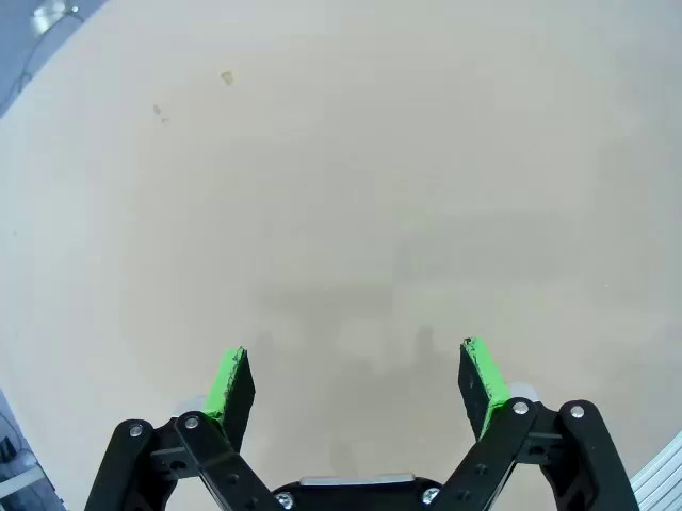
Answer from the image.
Q1. Is distance camera to the spot at 653,113 smaller than 8 centimetres?
(A) Yes
(B) No
A1. (B) No

Q2. how far apart the spot at 178,20 and the spot at 636,178
(A) 80.1 centimetres
(B) 53.4 centimetres
(C) 23.8 centimetres
(D) 35.7 centimetres
A2. (D) 35.7 centimetres

Q3. Please tell me the depth of the spot at 439,260 as seen from the camera.
(A) 11.8 centimetres
(B) 21.7 centimetres
(C) 6.4 centimetres
A3. (B) 21.7 centimetres

Q4. Looking at this photo, what's the depth of the spot at 534,295?
(A) 43.4 centimetres
(B) 20.8 centimetres
A4. (B) 20.8 centimetres

Q5. Report the depth value at the spot at 325,47.
(A) 11.5 centimetres
(B) 23.0 centimetres
A5. (B) 23.0 centimetres

Q6. Say how far the spot at 534,295 is from the spot at 653,113.
(A) 5.1 centimetres
(B) 9.2 centimetres
(C) 16.7 centimetres
(D) 30.2 centimetres
A6. (C) 16.7 centimetres

